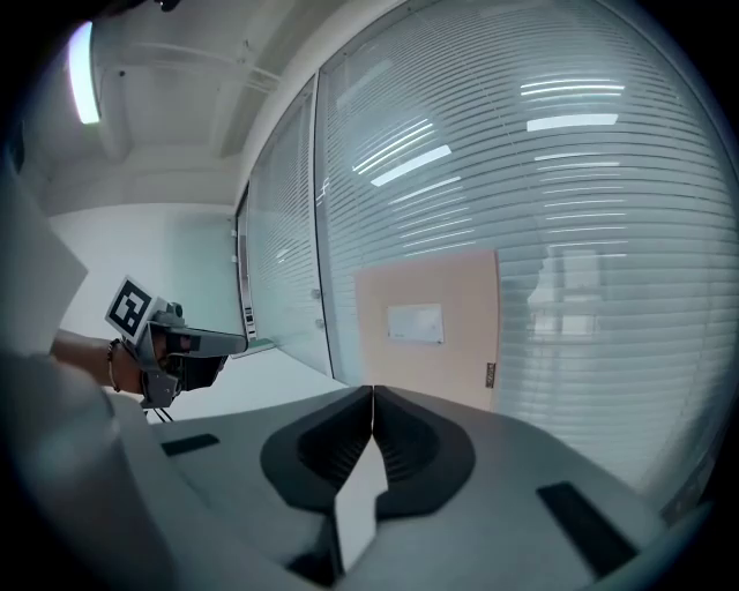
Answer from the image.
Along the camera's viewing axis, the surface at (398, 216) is 14.0 inches out.
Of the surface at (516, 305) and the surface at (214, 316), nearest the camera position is the surface at (516, 305).
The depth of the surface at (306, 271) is 24.3 inches.
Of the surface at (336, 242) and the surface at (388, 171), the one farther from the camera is the surface at (336, 242).
